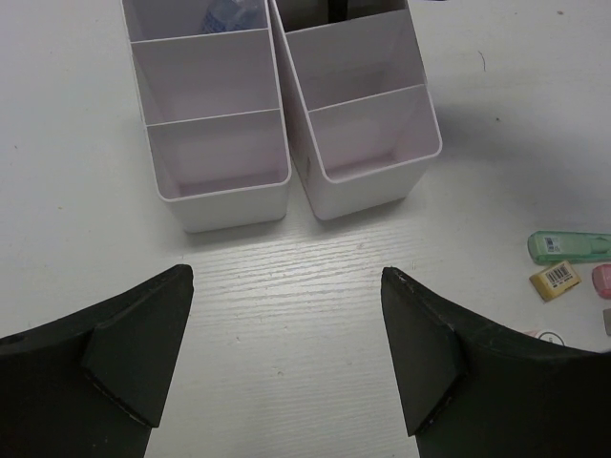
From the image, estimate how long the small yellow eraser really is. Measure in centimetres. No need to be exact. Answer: 4 cm
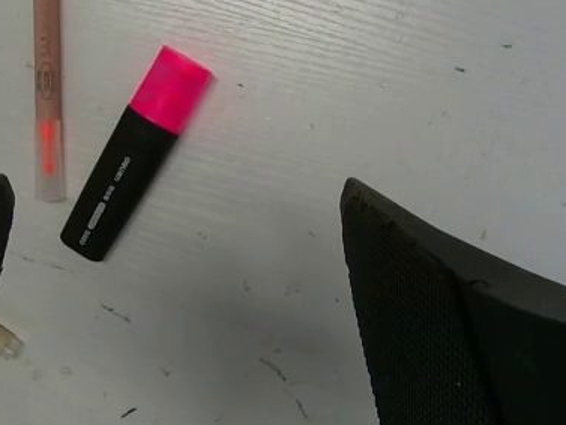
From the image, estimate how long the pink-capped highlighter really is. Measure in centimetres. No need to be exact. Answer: 10 cm
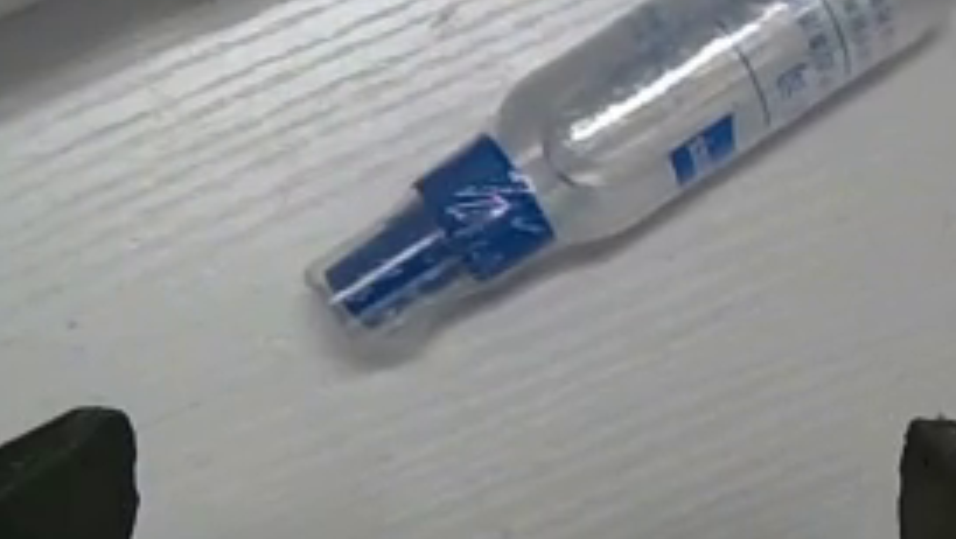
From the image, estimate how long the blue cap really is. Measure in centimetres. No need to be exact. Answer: 4 cm
